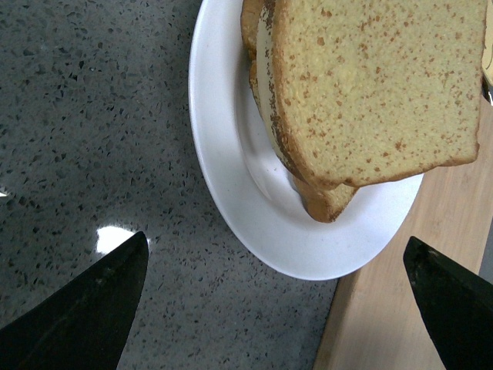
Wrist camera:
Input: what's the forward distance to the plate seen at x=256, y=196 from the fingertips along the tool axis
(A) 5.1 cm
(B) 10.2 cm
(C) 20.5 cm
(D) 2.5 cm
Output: A
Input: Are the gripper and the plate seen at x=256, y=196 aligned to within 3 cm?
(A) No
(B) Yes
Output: B
